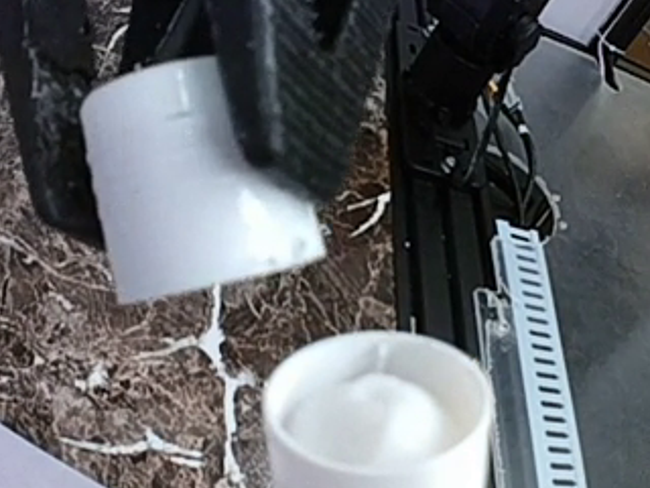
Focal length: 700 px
| the point at 118,165 observed depth | 3 inches |
| the point at 137,11 vs the cap at pixel 196,206 closest | the cap at pixel 196,206 |
| the point at 169,267 depth from viewpoint | 3 inches |
